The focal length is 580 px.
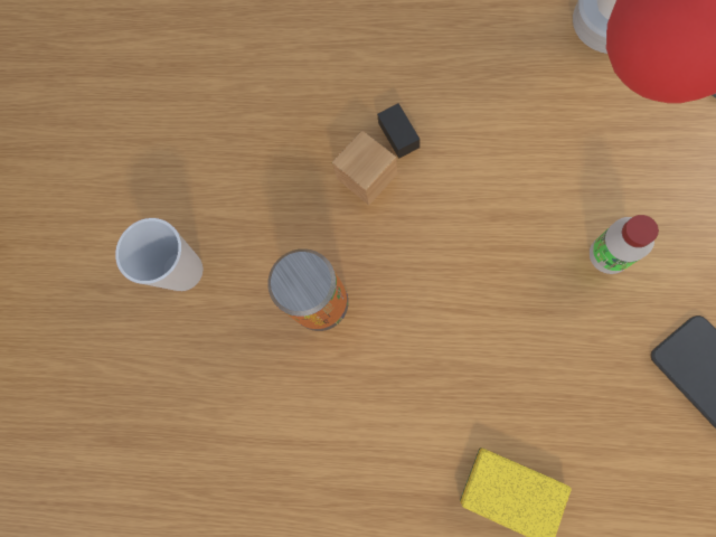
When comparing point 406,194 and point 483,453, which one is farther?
point 406,194

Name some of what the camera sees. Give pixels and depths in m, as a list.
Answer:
- cup (157, 256): 0.675 m
- block (398, 130): 0.684 m
- can (308, 290): 0.550 m
- bottle (623, 244): 0.576 m

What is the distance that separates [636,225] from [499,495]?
11.72 inches

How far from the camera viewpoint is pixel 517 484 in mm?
582

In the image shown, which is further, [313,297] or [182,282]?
[182,282]

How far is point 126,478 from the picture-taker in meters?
0.645

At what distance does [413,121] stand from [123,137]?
370 mm

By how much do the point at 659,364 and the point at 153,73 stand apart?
0.702 m

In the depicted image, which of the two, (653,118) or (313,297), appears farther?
(653,118)

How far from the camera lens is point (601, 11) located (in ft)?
2.239

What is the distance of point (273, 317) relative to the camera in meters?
0.672

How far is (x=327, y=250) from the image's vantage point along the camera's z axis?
685mm

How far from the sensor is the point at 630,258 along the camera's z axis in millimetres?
584

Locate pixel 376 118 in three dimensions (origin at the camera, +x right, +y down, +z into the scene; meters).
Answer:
(0.023, -0.186, 0.718)

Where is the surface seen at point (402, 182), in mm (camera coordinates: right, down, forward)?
(53, -102, 695)

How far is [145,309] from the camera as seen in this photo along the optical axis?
2.259ft

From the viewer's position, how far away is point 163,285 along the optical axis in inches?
24.67

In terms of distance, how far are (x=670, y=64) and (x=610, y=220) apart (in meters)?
0.405
